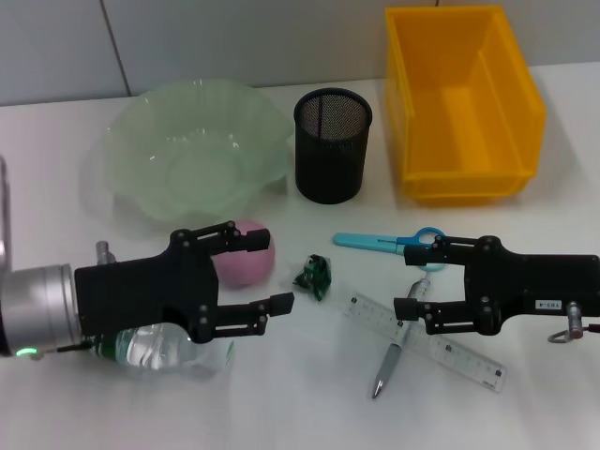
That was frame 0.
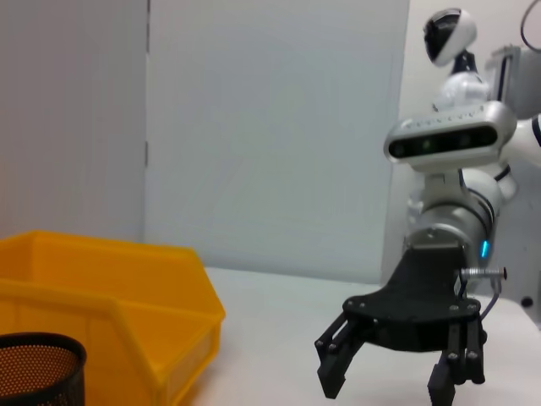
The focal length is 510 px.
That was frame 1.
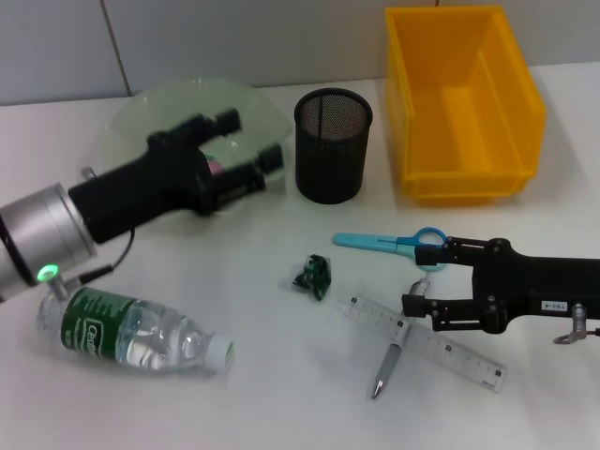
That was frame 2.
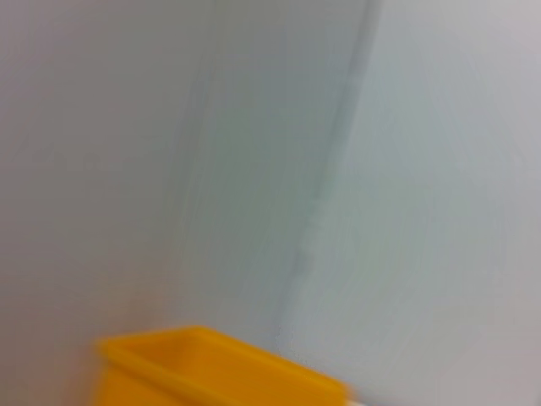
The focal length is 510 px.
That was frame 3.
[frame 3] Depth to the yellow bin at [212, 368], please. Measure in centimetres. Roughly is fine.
~55 cm.
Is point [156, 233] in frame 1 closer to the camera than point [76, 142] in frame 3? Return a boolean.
False
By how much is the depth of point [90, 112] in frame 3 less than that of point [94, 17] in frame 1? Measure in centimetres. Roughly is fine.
27 cm.
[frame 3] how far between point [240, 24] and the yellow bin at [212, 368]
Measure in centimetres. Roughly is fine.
~37 cm.
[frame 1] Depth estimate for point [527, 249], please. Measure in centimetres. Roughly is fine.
~197 cm.
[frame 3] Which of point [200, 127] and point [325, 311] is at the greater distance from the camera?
Point [325, 311].
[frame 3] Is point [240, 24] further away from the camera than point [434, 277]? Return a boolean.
False
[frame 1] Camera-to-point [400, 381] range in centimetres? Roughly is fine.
~51 cm.
